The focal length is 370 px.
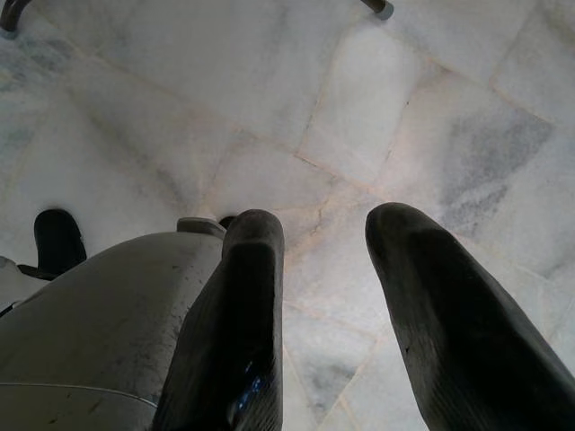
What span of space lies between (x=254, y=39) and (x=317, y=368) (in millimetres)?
589

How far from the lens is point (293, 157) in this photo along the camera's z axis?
631 millimetres

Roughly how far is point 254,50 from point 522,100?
48.3 centimetres

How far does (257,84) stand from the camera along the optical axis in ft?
2.04

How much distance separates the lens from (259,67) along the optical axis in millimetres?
622

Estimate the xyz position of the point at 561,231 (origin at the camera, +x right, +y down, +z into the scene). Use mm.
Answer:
(499, 37, 661)

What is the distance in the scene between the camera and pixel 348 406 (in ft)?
2.15

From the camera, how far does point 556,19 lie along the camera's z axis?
0.64 meters

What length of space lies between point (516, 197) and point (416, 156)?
20.0 cm

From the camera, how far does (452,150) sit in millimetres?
644

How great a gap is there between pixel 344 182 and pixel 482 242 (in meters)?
0.28

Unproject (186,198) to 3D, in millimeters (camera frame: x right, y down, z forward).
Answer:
(-177, -21, 627)

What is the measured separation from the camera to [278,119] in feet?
2.06

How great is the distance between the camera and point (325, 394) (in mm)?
654

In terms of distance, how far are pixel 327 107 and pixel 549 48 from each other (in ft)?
1.35

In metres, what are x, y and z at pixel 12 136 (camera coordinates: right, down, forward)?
(-0.471, -0.126, 0.613)

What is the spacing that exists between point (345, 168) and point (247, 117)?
0.628ft

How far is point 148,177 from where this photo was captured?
0.62 m
